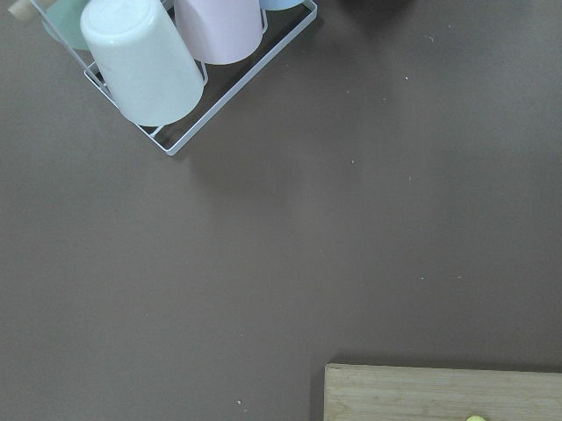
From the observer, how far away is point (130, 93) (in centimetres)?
28.9

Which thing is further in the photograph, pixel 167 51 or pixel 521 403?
pixel 521 403

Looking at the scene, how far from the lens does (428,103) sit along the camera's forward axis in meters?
0.392

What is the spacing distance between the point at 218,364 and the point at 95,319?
11.9 centimetres

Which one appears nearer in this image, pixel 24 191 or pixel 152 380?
pixel 152 380

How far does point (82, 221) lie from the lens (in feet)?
1.262

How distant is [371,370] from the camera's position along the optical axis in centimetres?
35.1

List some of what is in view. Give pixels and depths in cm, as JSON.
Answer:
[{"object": "cup rack", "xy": [170, 150], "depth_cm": 38.4}]

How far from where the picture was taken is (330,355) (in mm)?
360

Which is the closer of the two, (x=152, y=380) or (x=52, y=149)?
(x=152, y=380)

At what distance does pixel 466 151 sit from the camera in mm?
384

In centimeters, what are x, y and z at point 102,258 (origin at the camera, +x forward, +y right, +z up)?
(37.8, -16.6, -4.2)

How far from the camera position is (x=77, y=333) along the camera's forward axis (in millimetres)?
368

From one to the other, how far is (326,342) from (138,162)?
242mm

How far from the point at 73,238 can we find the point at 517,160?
0.422 meters

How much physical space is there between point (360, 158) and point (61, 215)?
0.288m

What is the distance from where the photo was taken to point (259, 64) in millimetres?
398

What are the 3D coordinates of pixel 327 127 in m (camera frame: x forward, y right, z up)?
(0.391, 0.045, 0.082)
